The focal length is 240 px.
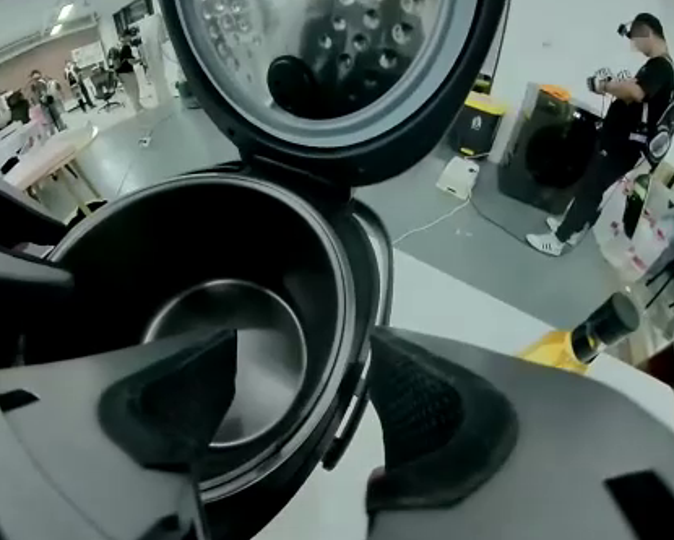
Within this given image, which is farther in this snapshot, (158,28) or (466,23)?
(158,28)

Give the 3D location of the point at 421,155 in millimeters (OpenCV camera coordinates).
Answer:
(52, -66, 133)

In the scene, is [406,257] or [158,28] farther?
[158,28]

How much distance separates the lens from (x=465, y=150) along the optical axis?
2.06 metres

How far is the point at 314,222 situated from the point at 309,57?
11.4cm

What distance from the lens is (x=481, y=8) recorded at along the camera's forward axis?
6.2 cm

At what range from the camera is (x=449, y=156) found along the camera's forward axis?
2.04m

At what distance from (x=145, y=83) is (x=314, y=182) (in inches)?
211.27

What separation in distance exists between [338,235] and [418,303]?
10.22 inches

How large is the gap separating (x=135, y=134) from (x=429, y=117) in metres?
3.72

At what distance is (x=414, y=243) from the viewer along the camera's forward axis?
4.777ft

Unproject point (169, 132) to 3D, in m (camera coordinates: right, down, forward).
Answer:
(-2.003, -1.558, 2.200)

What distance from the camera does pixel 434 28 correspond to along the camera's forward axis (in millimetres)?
81

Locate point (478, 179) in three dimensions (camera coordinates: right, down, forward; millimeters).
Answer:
(1225, -703, 1875)

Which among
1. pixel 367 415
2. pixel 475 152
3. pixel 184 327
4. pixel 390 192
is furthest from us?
pixel 475 152

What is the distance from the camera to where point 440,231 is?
1518 millimetres

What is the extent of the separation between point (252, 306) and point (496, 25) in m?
0.23

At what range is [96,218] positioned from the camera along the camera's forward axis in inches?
6.07

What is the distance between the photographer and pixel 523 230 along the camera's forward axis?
155.8 cm

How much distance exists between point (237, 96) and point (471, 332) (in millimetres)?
413

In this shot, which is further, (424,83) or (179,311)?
(179,311)

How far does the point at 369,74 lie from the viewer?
11.9cm

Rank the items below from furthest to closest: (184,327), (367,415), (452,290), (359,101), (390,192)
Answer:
1. (390,192)
2. (452,290)
3. (367,415)
4. (184,327)
5. (359,101)
